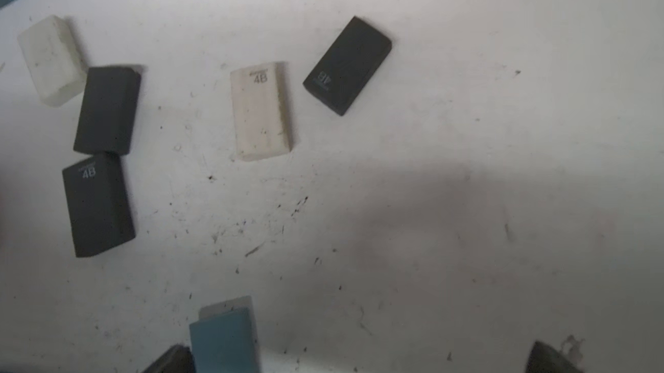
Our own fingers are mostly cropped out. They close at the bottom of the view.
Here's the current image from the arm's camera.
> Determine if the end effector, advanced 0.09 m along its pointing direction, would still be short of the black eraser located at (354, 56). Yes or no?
yes
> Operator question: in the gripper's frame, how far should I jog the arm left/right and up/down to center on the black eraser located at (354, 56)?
0.003 m to the left, then 0.056 m up
